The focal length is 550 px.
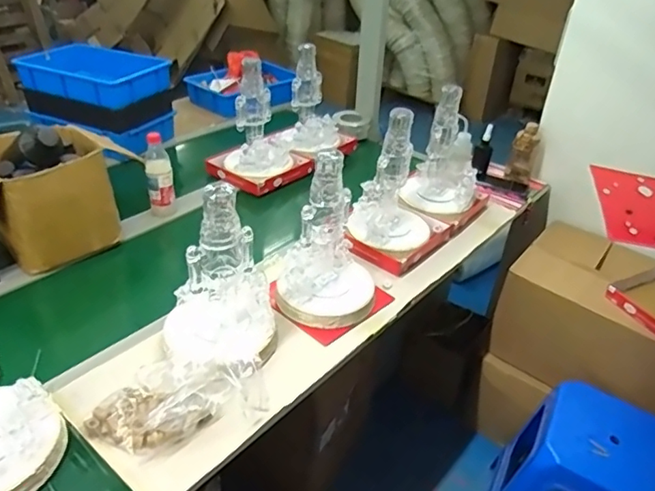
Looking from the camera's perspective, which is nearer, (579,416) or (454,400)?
(579,416)

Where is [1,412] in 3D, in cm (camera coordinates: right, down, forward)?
(-48.4, 24.8, 81.3)

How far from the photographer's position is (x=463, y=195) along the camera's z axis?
148.3 cm

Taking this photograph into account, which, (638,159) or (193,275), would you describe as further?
(638,159)

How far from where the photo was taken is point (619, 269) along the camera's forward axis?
5.169ft

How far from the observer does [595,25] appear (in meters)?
1.522

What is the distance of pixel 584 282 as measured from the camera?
1512mm

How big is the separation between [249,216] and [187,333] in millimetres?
628

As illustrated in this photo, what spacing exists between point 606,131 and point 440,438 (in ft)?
3.538

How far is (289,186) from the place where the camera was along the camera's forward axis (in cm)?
159.3

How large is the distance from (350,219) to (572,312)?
2.089 feet

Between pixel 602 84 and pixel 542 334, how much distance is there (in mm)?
741

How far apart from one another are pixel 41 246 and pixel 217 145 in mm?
880

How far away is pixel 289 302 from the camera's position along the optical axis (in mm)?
1126

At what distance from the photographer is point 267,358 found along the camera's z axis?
101.5cm

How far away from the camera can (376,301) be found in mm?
1179

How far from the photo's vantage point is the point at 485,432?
1676 millimetres

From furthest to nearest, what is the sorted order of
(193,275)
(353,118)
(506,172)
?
(353,118), (506,172), (193,275)

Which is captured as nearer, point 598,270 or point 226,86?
point 598,270

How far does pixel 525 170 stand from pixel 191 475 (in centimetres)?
135.9

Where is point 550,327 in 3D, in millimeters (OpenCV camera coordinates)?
(602, 222, 1479)

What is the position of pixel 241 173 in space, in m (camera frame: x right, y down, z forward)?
(-0.256, -0.214, 1.627)

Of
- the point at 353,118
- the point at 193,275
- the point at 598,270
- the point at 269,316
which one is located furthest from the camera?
the point at 353,118
